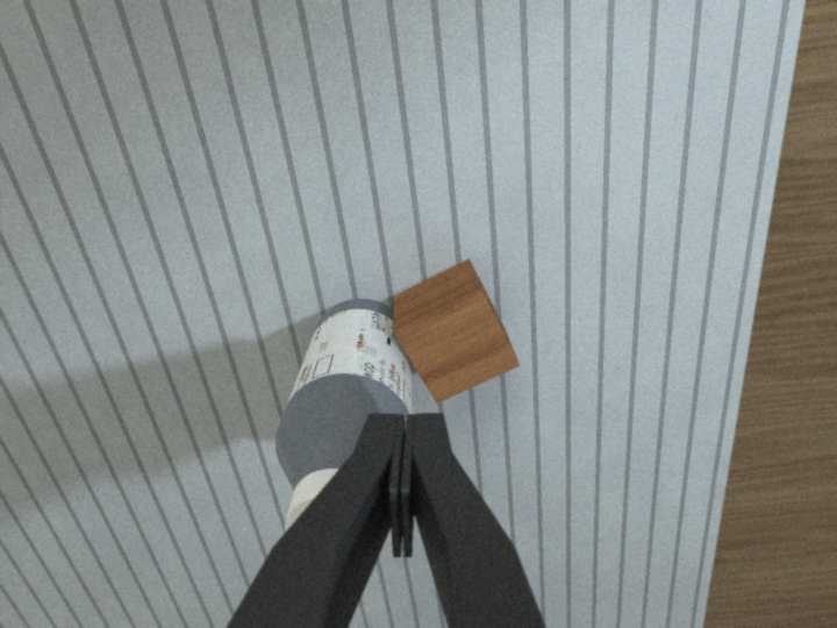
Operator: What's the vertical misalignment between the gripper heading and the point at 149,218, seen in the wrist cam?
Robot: up 0.048 m
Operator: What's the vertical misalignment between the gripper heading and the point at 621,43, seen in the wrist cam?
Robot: up 0.128 m
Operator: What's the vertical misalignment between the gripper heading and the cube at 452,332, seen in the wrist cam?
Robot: up 0.001 m
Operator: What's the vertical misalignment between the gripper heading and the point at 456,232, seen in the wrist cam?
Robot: up 0.040 m
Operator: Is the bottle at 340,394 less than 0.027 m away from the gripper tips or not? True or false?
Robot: false
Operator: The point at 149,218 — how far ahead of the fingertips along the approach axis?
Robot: 0.124 m
